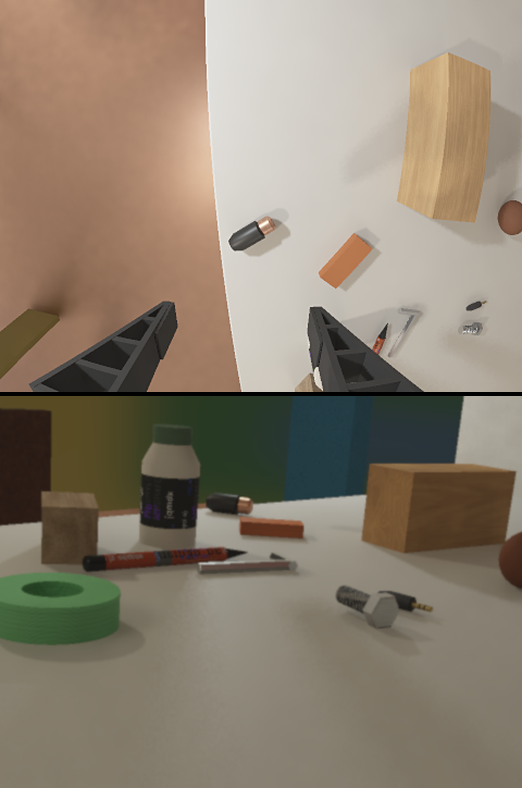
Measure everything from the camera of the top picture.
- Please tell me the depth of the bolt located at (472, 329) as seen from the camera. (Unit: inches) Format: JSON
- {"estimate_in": 10.7}
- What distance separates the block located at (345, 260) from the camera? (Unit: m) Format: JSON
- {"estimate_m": 0.254}
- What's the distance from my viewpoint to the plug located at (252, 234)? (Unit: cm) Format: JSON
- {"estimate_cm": 24.3}
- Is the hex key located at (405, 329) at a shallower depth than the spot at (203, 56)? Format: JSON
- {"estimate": true}
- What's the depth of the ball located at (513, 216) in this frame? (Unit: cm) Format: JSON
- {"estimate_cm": 21.9}
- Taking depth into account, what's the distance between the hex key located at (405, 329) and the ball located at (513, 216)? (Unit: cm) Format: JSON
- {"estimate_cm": 18.9}
